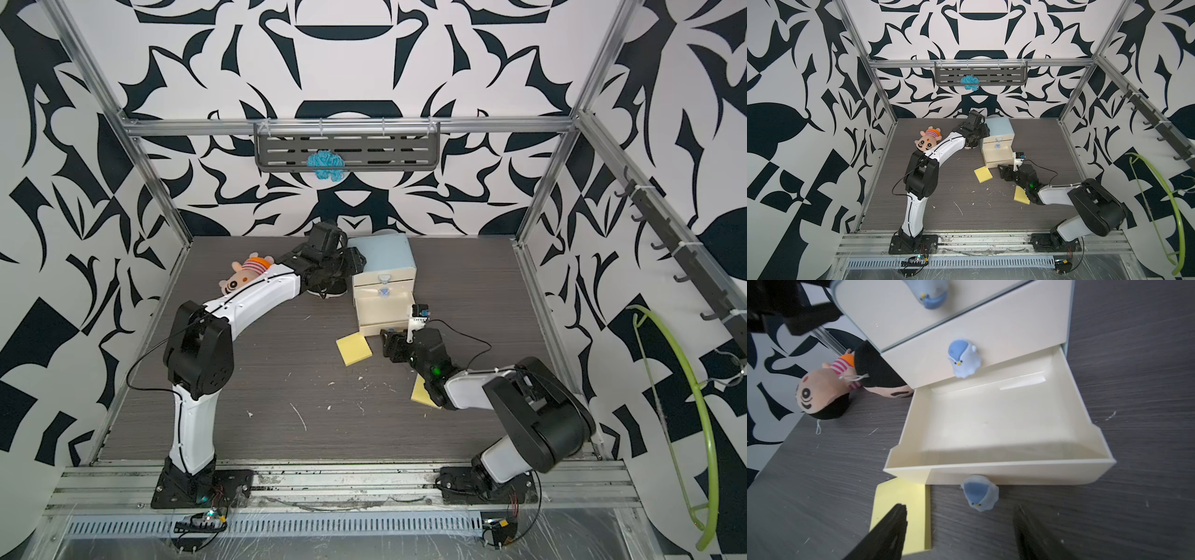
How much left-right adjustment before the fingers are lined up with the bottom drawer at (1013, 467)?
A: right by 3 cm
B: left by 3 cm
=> A: right by 3 cm
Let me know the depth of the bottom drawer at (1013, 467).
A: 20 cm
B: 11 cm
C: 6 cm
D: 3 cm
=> B: 11 cm
